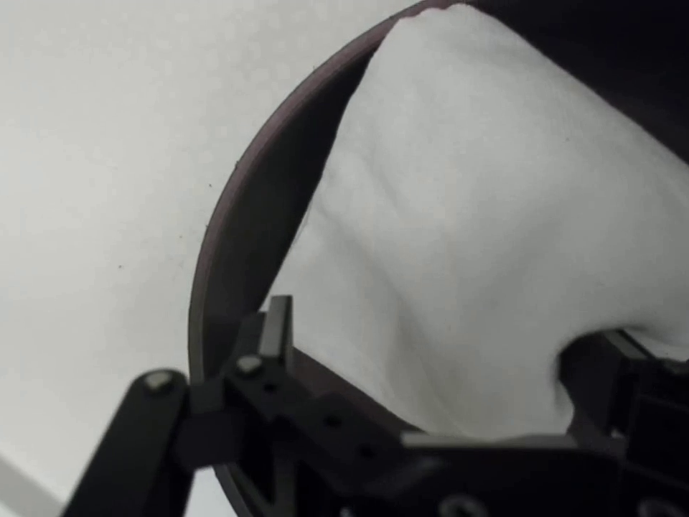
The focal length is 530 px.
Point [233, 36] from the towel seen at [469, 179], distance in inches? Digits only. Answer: 6.5
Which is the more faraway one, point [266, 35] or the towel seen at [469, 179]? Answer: point [266, 35]
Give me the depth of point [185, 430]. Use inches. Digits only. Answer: 4.0
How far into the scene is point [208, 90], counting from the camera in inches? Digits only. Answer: 10.5
